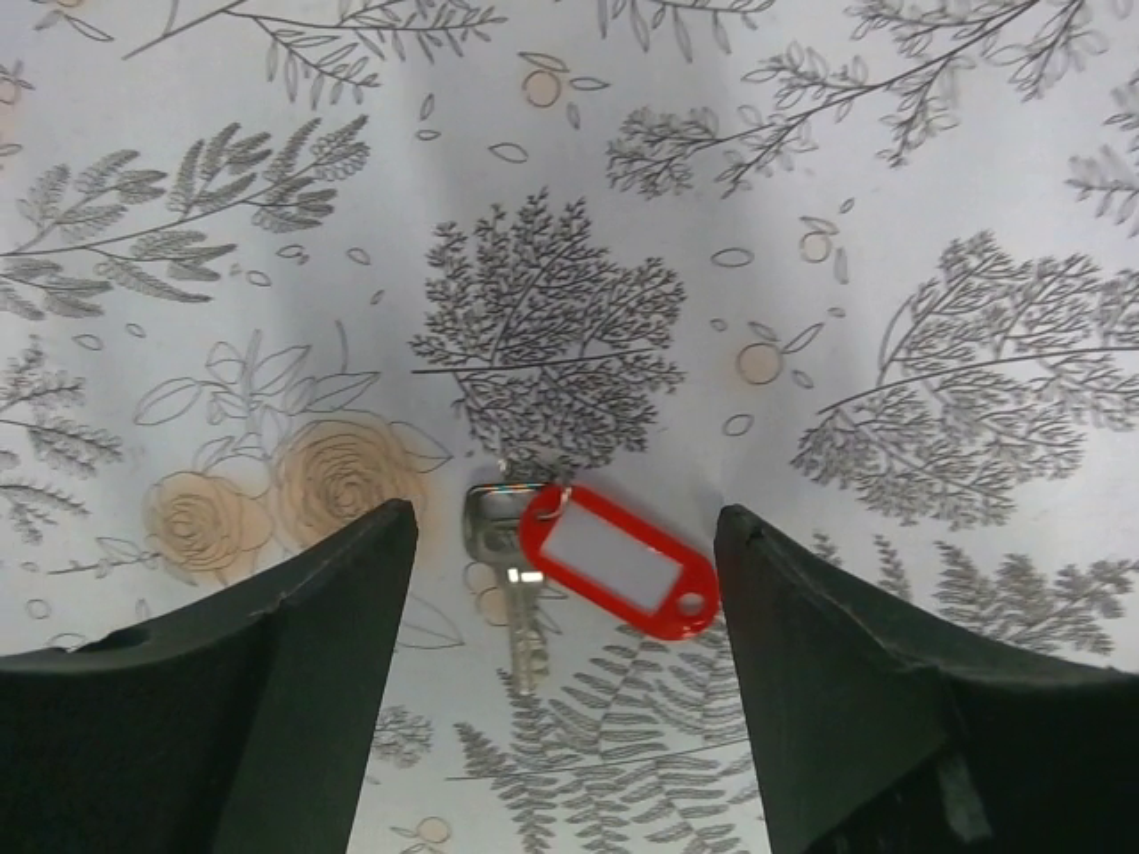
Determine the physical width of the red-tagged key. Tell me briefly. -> Best guess: 2.2 centimetres.
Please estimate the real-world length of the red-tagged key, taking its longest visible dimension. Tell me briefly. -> Roughly 4.9 centimetres at its longest.
